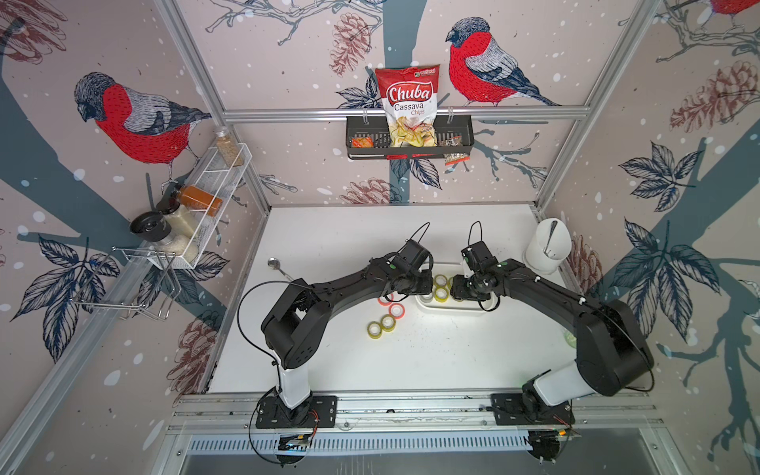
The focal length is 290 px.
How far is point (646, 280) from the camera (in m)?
0.767
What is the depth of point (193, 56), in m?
0.794
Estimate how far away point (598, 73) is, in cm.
87.2
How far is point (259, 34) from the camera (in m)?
0.778
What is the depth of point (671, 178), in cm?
69.0
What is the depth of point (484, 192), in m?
1.232
